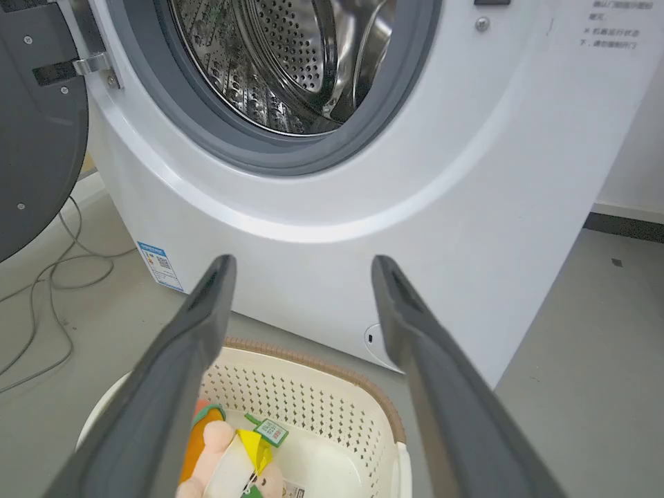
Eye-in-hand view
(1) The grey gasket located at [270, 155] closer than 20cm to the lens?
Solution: nope
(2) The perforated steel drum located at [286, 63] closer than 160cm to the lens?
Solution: yep
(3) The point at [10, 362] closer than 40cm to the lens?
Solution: nope
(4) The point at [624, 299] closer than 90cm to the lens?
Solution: yep
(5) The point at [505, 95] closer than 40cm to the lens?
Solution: yep
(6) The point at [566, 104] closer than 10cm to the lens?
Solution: nope
